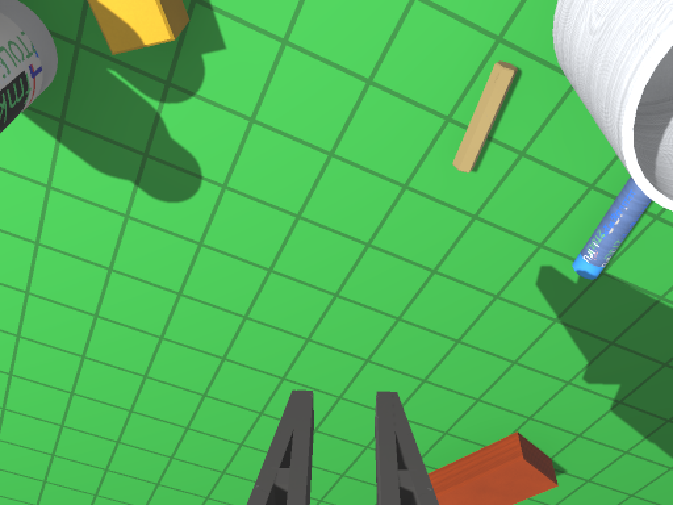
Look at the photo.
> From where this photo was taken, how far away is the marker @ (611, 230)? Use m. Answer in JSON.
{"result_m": 0.278}
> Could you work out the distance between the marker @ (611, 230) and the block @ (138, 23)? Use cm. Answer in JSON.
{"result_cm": 21.6}
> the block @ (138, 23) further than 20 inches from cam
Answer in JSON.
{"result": false}
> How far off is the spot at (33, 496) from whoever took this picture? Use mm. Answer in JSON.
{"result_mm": 462}
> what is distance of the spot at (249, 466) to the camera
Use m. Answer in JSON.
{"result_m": 0.425}
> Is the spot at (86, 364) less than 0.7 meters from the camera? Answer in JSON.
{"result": true}
